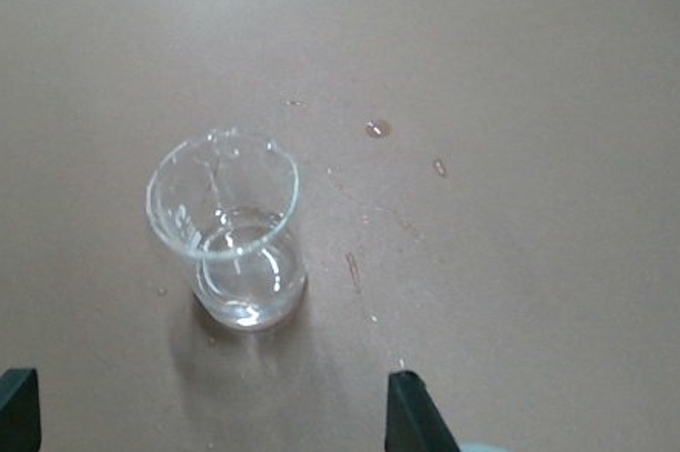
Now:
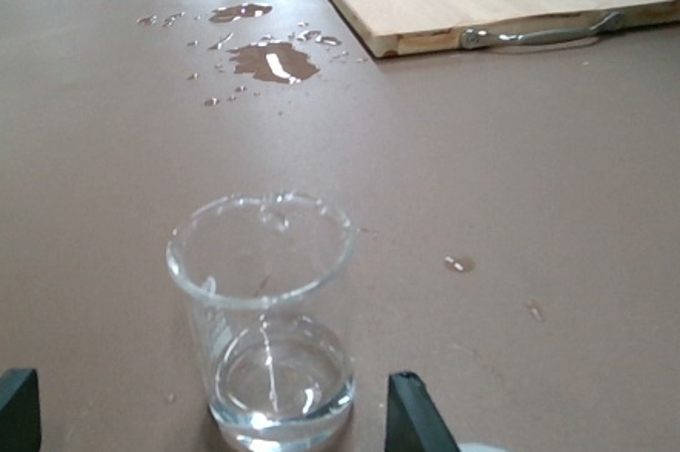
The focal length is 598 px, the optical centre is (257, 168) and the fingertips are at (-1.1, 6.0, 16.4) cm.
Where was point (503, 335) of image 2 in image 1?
[416, 193]
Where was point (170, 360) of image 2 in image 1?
[152, 259]
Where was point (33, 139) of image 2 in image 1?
out of view
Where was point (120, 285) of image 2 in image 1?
[87, 192]
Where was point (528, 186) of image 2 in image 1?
[433, 34]
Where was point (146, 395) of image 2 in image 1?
[141, 292]
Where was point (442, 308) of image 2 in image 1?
[367, 175]
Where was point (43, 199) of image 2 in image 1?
out of view
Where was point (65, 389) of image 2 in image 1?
[70, 298]
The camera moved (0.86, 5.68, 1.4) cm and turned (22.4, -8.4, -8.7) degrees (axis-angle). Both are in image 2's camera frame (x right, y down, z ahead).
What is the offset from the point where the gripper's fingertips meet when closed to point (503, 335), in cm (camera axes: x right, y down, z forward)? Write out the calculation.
Match in image 1: (416, 193)
Lens distortion: small
Without the rotation = (416, 193) rotated by (-22.4, 8.4, 8.7) degrees = (513, 490)
Shift in y = 490 - 335 = 155 px
Pixels from centre = 490 - 168 = 322 px
Depth = (focal length * move down - pixels from centre * move ahead) / shift = (598 * 5.68 - 322 * 1.4) / 155 = (3396.64 - 450.8) / 155 = 2945.84 / 155 = 19.0 cm
Right of the camera = (x - centre x) * depth / focal length = (503 - 257) * 19.0 / 598 = 7.8 cm
Down from the camera = (y - centre y) * depth / focal length = (335 - 168) * 19.0 / 598 = 5.3 cm
Offset = (right, down, depth) - fingertips = (7.8, 5.3, 19.0) - (-1.1, 6.0, 16.4) = (8.9, -0.7, 2.6) cm
Between the fingers? no
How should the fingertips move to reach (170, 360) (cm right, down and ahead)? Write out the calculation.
Match in image 1: (152, 259)
Lens distortion: small
Without the rotation = (152, 259) rotated by (-22.4, 8.4, 8.7) degrees = (199, 509)
Shift in y = 509 - 360 = 149 px
Pixels from centre = 509 - 168 = 341 px
Depth = (focal length * move down - pixels from centre * move ahead) / shift = (598 * 5.68 - 341 * 1.4) / 149 = (3396.64 - 477.4) / 149 = 2919.24 / 149 = 19.6 cm
Right of the camera = (x - centre x) * depth / focal length = (170 - 257) * 19.6 / 598 = -2.9 cm
Down from the camera = (y - centre y) * depth / focal length = (360 - 168) * 19.6 / 598 = 6.3 cm
Offset = (right, down, depth) - fingertips = (-2.9, 6.3, 19.6) - (-1.1, 6.0, 16.4) = (-1.8, 0.3, 3.2) cm
Between the fingers? no
